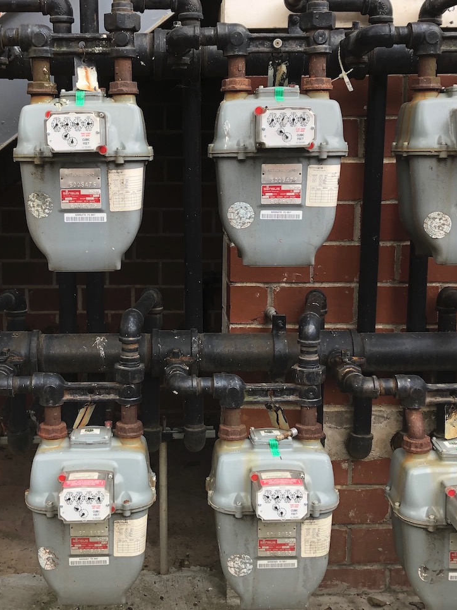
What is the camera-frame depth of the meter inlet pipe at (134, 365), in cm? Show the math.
Edges: (147, 289), (123, 438)
Actual size parallel to the image plane ≈ 38.6 cm
Apparent size = √((147 − 123)² + (438 − 289)²) = 151 px
Focal length ≈ 670 px
Distance = focal length × actual size / apparent size = 670 × 38.6 / 151 = 171.3 cm
